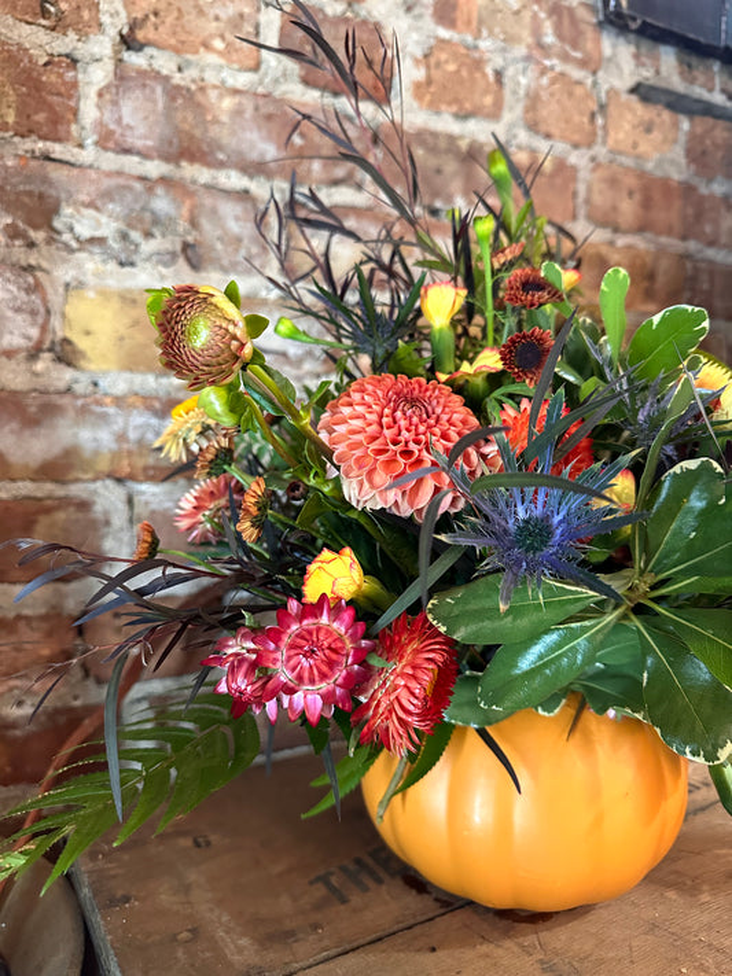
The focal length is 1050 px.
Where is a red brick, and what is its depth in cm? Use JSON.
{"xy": [209, 128], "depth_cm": 75.4}
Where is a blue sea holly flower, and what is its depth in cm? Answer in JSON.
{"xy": [543, 527], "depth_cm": 45.6}
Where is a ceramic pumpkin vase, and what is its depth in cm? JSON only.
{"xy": [554, 811], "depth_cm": 53.2}
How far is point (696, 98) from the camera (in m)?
0.97
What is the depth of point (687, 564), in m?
0.48
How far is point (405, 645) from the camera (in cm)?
48.3
